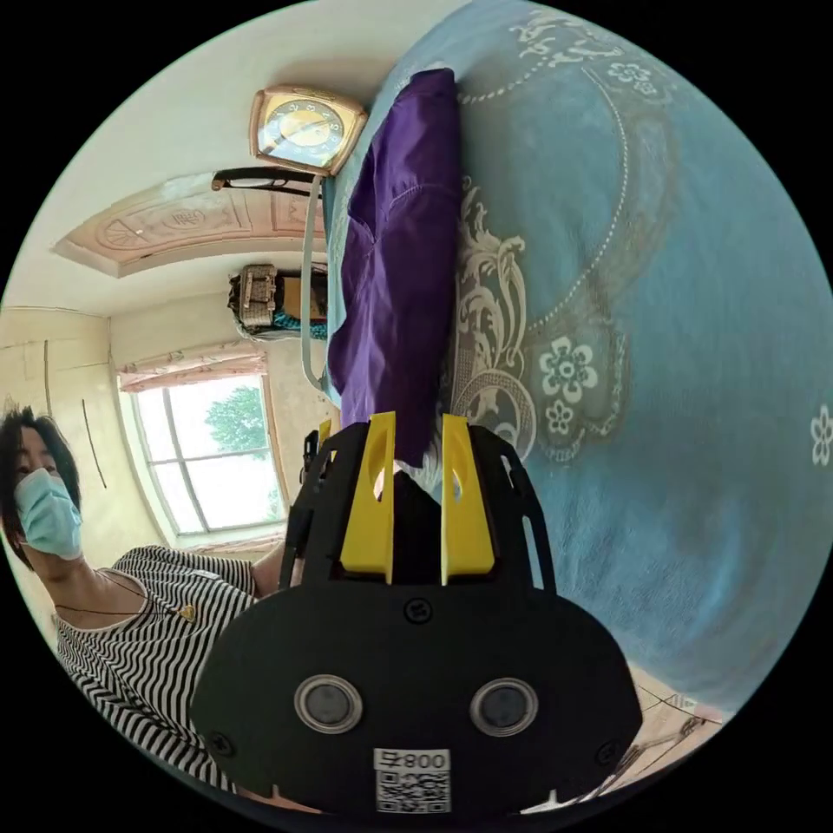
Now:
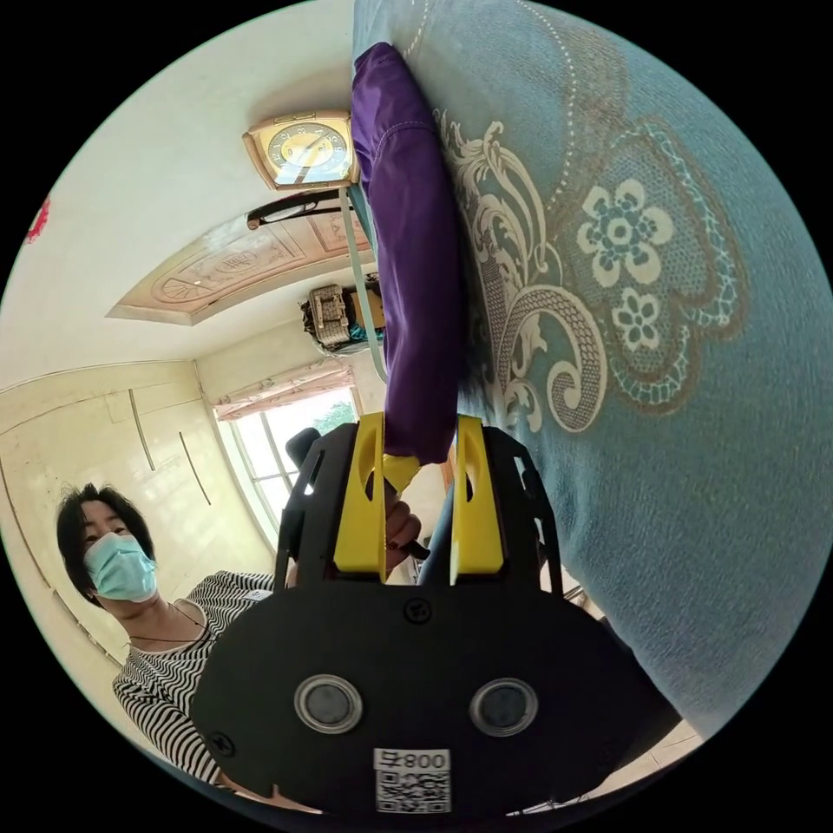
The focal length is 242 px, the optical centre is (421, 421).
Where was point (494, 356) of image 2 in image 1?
[452, 400]
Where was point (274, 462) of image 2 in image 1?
[171, 446]
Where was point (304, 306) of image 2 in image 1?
[233, 280]
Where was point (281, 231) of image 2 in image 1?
[240, 198]
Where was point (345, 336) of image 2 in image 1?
[268, 320]
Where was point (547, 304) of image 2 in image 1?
[506, 386]
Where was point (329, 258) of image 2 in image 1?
[274, 236]
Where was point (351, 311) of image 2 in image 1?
[280, 295]
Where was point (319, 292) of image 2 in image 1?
[253, 270]
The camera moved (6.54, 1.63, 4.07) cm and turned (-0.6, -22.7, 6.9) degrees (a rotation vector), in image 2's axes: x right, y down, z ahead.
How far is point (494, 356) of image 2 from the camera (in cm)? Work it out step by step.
Same point in image 1: (452, 400)
Lens distortion: small
Corrected for the turn = (452, 400) rotated by (0.6, 22.7, -6.9) degrees = (557, 384)
Shift in x = 557 - 494 = 63 px
Pixels from centre = 557 - 421 = 136 px
Depth = (focal length × move right - pixels from centre × move ahead) / shift = (242 × 6.54 - 136 × 4.07) / 63 = (1582.68 - 553.52) / 63 = 1029.16 / 63 = 16.3 cm
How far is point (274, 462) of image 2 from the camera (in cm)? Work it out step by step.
Same point in image 1: (171, 446)
Lens distortion: too large to triangulate
Depth ≈ 336.4 cm
